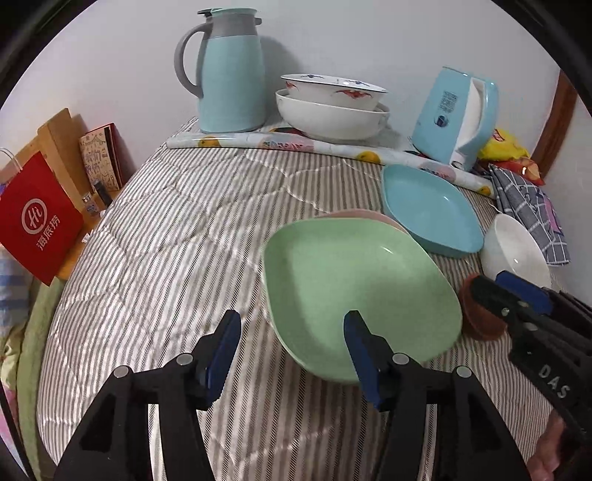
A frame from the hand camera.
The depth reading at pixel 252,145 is 310 mm.
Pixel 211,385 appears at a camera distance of 68 mm.
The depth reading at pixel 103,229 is 219 mm.
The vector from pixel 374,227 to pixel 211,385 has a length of 181 mm.
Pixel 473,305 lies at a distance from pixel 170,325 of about 262 mm.
